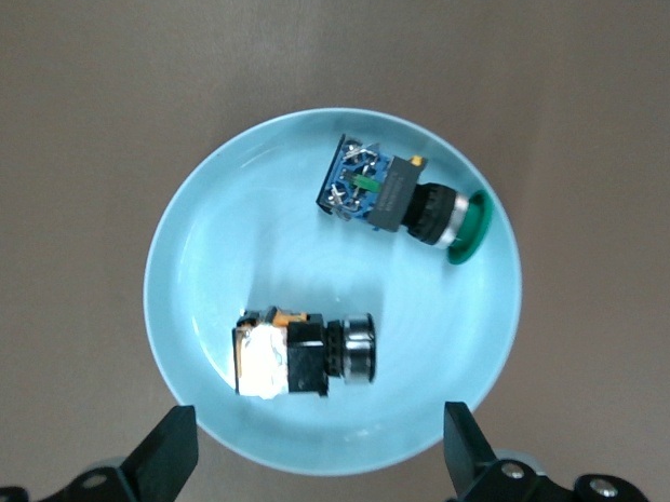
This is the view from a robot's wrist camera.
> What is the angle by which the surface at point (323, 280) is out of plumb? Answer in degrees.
90°
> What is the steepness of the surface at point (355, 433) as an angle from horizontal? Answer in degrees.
30°
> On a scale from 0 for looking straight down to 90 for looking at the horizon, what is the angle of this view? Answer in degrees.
9°
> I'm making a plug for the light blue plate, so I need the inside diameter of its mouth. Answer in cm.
17.8 cm
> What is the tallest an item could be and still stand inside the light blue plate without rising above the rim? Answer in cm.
1.9 cm
